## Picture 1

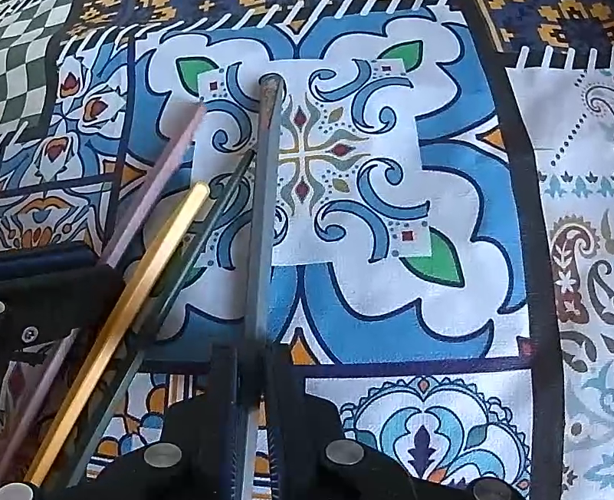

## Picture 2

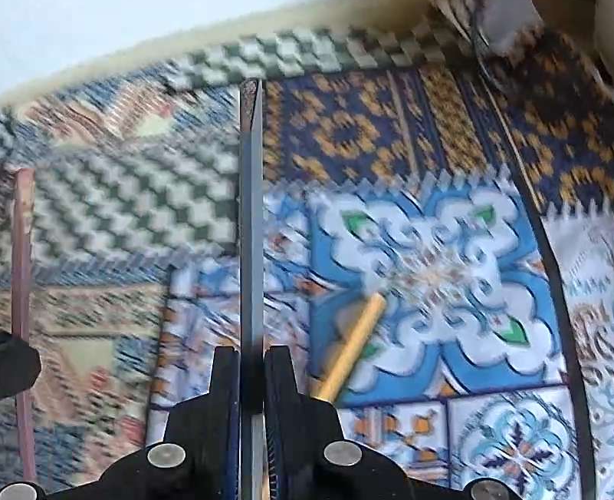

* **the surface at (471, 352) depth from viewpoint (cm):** 22
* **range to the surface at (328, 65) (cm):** 35
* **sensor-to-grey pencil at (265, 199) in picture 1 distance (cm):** 14
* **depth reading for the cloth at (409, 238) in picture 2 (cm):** 26
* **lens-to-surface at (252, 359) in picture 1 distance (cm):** 12
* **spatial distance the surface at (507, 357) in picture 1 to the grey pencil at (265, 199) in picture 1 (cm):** 8
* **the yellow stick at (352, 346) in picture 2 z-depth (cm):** 23
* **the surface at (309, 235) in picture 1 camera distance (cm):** 14
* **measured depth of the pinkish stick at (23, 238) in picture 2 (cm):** 15
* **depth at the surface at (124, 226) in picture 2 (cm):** 30
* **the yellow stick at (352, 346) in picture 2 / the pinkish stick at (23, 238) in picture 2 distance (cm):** 16
